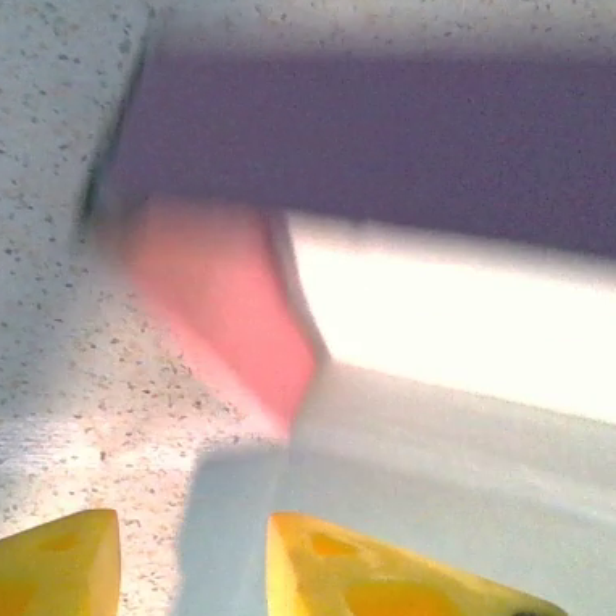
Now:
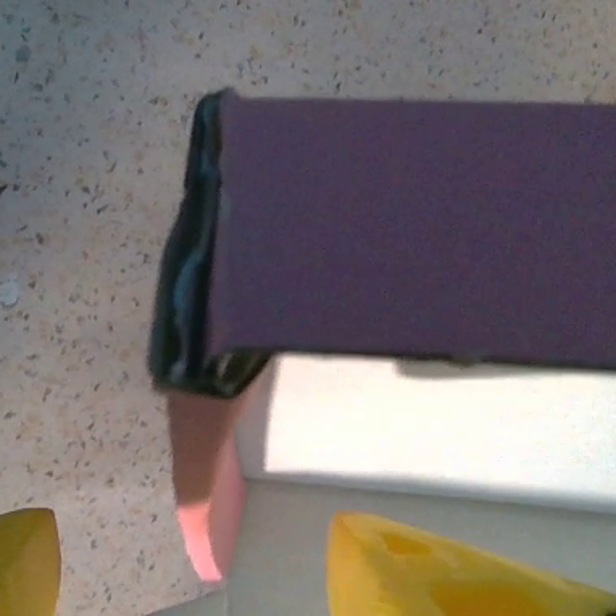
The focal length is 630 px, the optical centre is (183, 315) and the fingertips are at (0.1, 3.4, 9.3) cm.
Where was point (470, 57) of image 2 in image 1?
[585, 10]
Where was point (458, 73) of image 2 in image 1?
[570, 29]
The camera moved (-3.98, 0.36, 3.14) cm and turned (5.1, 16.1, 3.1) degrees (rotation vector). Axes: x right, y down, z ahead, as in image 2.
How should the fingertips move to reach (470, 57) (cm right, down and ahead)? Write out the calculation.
Same point in image 1: (585, 10)
Lens distortion: small
With the camera's turn undone = (585, 10) rotated by (-5.1, -16.1, -3.1) degrees = (347, 94)
Disparity in x = 347 - 470 = -123 px
Pixels from centre = 347 - 183 = 164 px
Depth = (focal length · move right - pixels from centre · move ahead) / disparity = (630 · (-3.98) - 164 · 3.14) / (-123) = (-2507.4 - 514.96) / (-123) = -3022.36 / (-123) = 24.6 cm
Right of the camera ≈ 11.3 cm
Down from the camera ≈ -10.2 cm
Offset = (right, down, depth) - fingertips = (11.3, -10.2, 24.6) - (0.1, 3.4, 9.3) = (11.2, -13.6, 15.3) cm
Between the fingers? no
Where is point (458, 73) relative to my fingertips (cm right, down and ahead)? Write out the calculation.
Same point in image 1: (570, 29)
Lens distortion: small
With the camera's turn undone = (570, 29) rotated by (-5.1, -16.1, -3.1) degrees = (337, 109)
Disparity in x = 337 - 458 = -121 px
Pixels from centre = 337 - 183 = 154 px
Depth = (focal length · move right - pixels from centre · move ahead) / disparity = (630 · (-3.98) - 154 · 3.14) / (-121) = (-2507.4 - 483.56) / (-121) = -2990.96 / (-121) = 24.7 cm
Right of the camera ≈ 10.9 cm
Down from the camera ≈ -9.6 cm
Offset = (right, down, depth) - fingertips = (10.9, -9.6, 24.7) - (0.1, 3.4, 9.3) = (10.8, -13.0, 15.4) cm
Between the fingers? no
